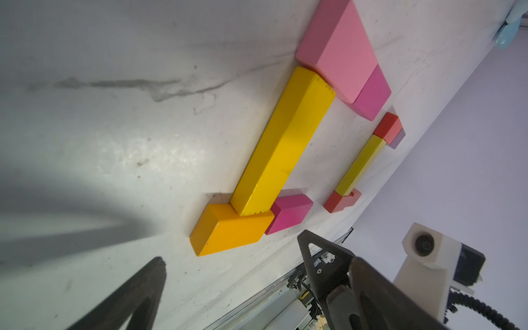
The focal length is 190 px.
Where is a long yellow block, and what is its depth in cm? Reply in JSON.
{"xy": [307, 98], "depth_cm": 9.8}
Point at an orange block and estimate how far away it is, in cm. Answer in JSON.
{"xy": [224, 230], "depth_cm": 11.8}
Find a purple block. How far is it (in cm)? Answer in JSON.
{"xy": [290, 209], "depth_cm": 16.7}
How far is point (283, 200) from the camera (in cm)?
17.0
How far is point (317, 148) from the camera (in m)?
0.17
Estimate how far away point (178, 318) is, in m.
0.18
